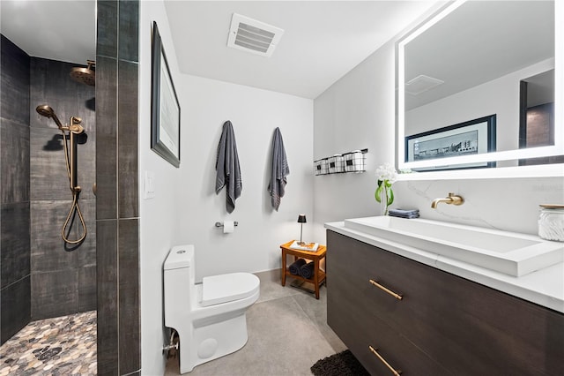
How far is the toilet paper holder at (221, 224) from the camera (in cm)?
225.3
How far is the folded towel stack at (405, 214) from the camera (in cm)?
137.9
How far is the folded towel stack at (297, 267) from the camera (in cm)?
222.1
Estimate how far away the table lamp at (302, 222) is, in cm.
234.8
